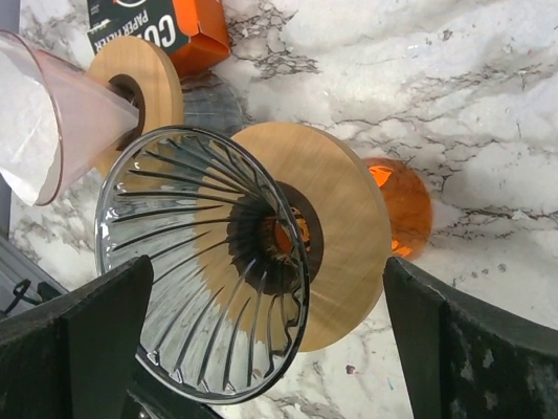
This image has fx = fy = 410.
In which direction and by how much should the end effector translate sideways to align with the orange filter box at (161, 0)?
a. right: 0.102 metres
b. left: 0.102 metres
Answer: b
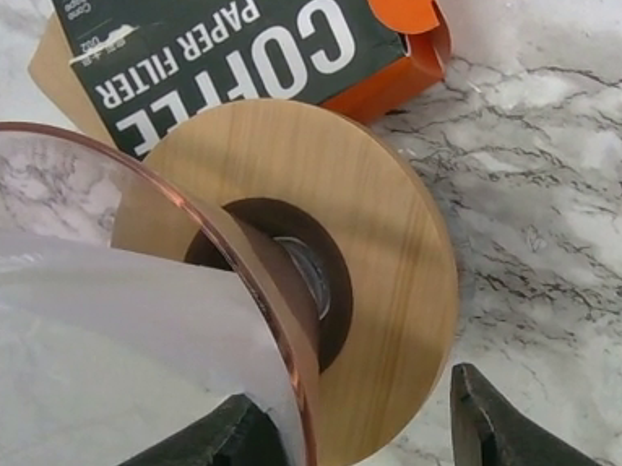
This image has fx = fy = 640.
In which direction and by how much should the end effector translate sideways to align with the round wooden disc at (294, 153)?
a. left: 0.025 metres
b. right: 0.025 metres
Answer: a
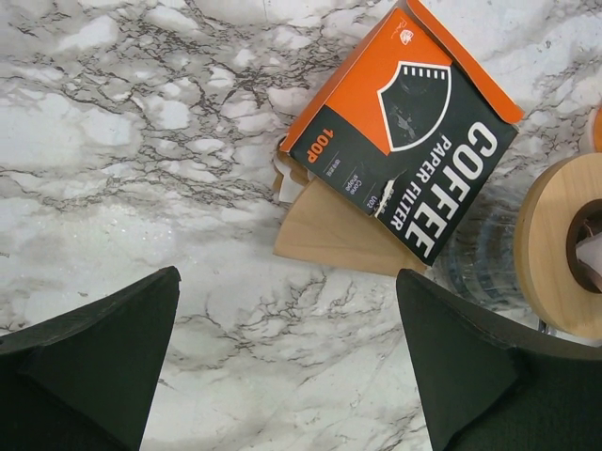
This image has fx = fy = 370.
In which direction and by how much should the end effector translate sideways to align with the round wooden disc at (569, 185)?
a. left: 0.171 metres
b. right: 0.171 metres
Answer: b
